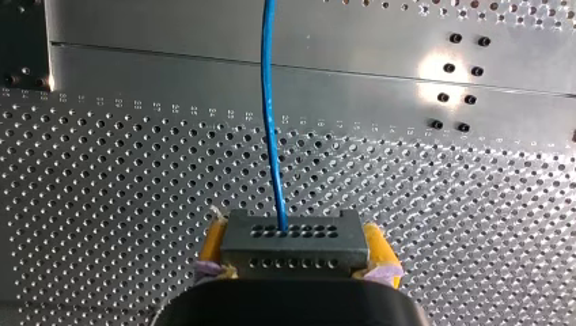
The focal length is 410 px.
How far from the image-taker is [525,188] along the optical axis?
0.476 metres

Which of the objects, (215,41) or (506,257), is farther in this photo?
(506,257)

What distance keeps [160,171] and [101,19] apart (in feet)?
0.550

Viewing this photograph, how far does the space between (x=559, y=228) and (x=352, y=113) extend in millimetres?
290

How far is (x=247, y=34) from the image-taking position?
421 millimetres

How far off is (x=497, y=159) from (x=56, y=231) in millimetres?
520

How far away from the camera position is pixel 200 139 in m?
0.454

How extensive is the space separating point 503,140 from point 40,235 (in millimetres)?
548

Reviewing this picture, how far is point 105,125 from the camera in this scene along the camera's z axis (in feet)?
1.473

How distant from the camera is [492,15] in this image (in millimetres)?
417

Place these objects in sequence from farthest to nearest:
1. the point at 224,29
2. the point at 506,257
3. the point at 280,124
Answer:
the point at 506,257 → the point at 280,124 → the point at 224,29

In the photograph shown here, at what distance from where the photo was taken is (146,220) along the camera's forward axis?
486 mm

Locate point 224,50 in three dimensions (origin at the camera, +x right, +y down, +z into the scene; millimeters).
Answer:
(-68, -128, 426)

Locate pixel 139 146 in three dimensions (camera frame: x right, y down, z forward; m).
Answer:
(-0.169, -0.032, 0.461)

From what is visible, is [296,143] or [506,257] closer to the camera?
[296,143]

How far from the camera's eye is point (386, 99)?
44.2 cm

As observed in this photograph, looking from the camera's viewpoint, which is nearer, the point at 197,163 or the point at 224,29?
the point at 224,29

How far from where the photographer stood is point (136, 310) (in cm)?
52.3

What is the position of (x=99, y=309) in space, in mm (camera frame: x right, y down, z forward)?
(-241, 171, 522)

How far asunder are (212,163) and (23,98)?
21.0cm

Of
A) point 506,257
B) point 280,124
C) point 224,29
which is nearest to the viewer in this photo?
point 224,29

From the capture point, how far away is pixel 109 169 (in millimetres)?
465

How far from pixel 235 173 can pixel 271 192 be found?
0.047 metres
